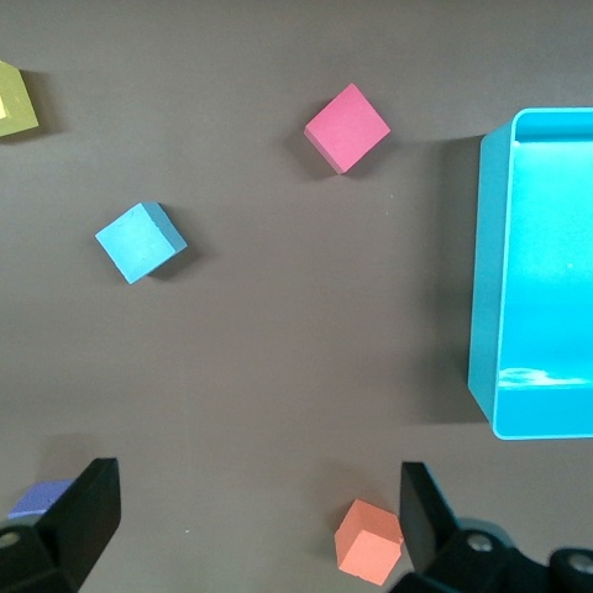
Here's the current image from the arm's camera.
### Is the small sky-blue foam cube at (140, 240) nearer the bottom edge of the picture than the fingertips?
No.

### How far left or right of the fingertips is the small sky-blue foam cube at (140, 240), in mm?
To line the gripper up with the small sky-blue foam cube at (140, 240), it needs to move 144 mm to the left.

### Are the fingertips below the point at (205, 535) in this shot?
No.

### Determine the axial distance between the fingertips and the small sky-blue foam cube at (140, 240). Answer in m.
The approach-axis offset between the TCP and the small sky-blue foam cube at (140, 240) is 0.335 m.

